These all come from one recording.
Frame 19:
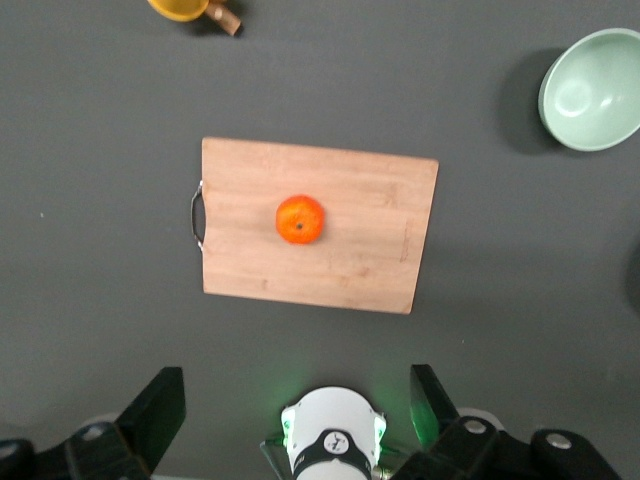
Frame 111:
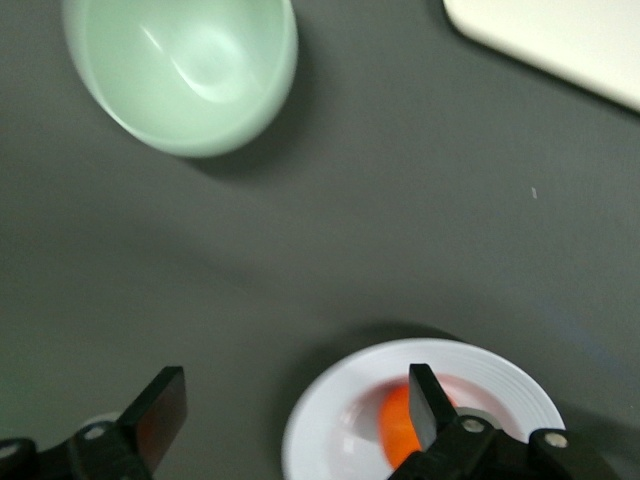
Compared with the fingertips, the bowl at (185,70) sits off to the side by 8.9 cm left.
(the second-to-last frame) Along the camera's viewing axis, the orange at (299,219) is 51.1 cm out.
